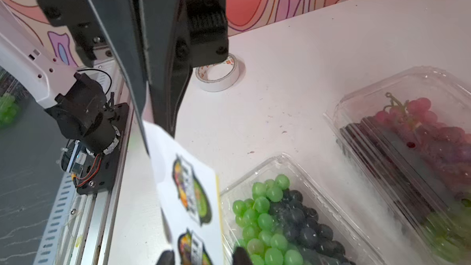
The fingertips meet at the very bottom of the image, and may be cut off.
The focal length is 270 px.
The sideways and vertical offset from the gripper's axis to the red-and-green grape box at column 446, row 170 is 260 mm to the right and 94 mm down.
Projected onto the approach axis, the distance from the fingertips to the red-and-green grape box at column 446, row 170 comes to 170 mm.
